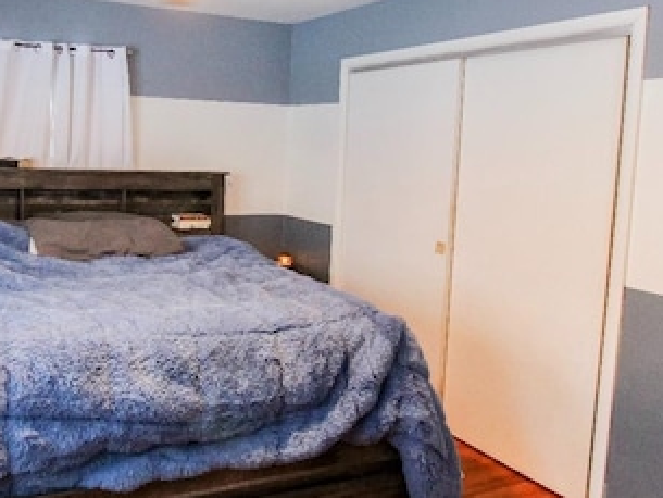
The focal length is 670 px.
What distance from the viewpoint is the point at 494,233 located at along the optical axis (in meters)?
3.40

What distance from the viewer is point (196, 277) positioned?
299cm

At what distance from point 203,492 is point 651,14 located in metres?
2.36

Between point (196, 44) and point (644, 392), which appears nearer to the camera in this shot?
point (644, 392)

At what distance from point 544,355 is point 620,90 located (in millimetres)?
1157

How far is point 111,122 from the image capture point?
12.8ft

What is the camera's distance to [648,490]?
2844 mm

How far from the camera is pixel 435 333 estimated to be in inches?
147

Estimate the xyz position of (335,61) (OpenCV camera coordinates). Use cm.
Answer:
(0, -120, 429)

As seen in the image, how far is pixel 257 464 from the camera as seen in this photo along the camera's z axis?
219cm

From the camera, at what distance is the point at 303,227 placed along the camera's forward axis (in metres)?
4.65

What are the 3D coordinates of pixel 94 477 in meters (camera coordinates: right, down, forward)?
(-0.71, 0.68, 1.92)

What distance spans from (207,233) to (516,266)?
186cm

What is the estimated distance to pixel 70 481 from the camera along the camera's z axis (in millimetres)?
1892

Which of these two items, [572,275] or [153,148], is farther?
[153,148]

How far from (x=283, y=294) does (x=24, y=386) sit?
1203mm

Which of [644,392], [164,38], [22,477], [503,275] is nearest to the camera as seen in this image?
[22,477]

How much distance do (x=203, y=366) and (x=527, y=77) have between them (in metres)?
2.06

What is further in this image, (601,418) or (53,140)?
(53,140)

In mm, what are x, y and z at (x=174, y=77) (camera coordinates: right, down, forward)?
(-1030, -1127, 4203)

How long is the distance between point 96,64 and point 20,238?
4.09 ft

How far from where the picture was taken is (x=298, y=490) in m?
2.37

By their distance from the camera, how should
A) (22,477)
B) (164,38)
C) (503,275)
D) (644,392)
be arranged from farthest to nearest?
(164,38), (503,275), (644,392), (22,477)
